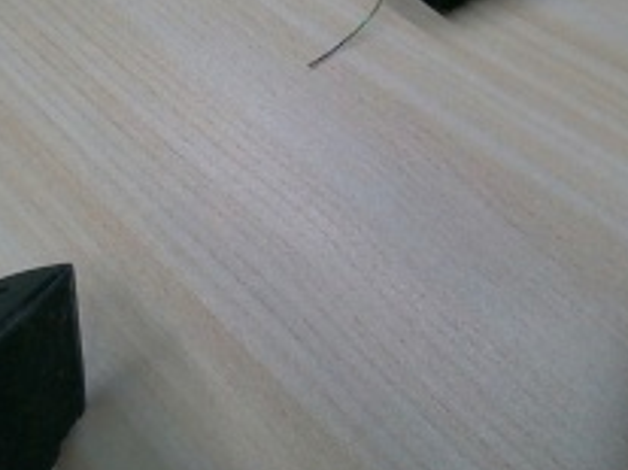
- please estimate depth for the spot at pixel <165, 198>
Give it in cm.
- Looks like 11.5 cm.
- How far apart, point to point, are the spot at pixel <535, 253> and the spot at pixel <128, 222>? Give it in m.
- They're about 0.069 m apart.
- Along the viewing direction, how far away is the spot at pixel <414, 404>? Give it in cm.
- Its depth is about 9.8 cm.
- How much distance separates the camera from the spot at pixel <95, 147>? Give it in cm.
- Roughly 12.1 cm.
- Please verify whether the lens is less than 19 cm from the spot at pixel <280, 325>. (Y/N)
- Y.
